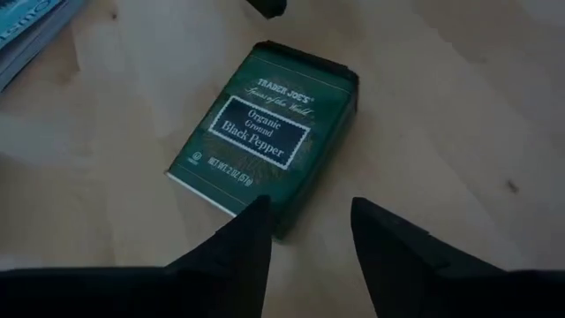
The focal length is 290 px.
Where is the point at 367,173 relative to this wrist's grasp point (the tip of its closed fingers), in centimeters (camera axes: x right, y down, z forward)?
(2.9, -1.2, 2.8)

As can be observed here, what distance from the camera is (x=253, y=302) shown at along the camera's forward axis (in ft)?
0.25

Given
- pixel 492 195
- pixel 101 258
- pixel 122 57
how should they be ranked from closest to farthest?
pixel 492 195
pixel 101 258
pixel 122 57

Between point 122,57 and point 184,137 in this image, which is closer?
point 184,137

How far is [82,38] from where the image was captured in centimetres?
22.3

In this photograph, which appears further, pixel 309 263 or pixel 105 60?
pixel 105 60

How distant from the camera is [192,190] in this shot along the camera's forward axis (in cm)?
12.0

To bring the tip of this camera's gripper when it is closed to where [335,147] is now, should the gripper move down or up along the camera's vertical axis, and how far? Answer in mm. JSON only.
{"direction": "up", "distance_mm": 25}

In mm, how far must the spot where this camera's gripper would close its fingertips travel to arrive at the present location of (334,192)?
31

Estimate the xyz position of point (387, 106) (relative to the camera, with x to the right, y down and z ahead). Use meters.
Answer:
(0.053, -0.028, 0.147)

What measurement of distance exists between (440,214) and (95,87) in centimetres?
22.7

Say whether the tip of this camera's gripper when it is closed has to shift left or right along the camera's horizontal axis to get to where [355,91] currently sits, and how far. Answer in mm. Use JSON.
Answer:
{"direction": "right", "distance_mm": 20}

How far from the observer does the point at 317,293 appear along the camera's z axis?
0.12 metres

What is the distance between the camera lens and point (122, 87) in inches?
7.64

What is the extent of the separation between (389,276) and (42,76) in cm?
27.3

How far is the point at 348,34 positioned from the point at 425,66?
48mm

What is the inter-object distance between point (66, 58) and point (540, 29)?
0.31 metres

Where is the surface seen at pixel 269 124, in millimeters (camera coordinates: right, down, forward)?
(-7, -15, 124)

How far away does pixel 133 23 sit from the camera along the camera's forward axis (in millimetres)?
216

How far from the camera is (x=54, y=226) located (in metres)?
0.17

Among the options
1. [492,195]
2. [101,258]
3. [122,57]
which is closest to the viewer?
[492,195]

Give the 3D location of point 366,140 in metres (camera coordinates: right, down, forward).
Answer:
(0.041, -0.010, 0.143)

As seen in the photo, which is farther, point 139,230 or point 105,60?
point 105,60

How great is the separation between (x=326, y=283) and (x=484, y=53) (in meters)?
0.14

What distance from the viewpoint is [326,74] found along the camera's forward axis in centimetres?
12.7

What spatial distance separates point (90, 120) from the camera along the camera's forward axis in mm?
189

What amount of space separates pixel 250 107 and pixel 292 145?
28 millimetres
